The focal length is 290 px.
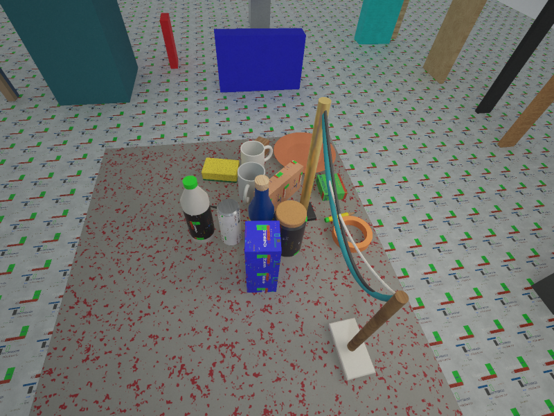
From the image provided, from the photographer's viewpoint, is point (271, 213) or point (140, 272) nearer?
point (271, 213)

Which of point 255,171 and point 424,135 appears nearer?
point 255,171

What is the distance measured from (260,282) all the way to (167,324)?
217mm

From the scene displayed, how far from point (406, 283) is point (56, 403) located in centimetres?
138.5

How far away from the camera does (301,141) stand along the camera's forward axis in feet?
3.391

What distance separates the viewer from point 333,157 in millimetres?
973

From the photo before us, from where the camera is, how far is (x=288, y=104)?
239.5 centimetres

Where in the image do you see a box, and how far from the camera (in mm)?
(323, 188), 859 mm

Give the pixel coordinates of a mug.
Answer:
(248, 174)

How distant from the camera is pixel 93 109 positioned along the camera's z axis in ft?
7.196

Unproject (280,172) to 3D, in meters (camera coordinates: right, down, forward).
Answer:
(0.009, -0.098, 0.799)

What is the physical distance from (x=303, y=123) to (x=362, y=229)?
5.264 feet

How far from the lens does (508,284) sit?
1456 millimetres

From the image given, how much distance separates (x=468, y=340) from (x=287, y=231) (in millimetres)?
1166

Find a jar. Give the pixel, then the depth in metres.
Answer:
[291,226], 0.633 metres

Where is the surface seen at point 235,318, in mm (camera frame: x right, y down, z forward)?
(-91, 245, 635)

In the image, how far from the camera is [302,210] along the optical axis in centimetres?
65.5

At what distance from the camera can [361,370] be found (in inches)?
22.48

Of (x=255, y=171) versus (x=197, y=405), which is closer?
(x=197, y=405)

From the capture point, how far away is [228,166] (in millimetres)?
889
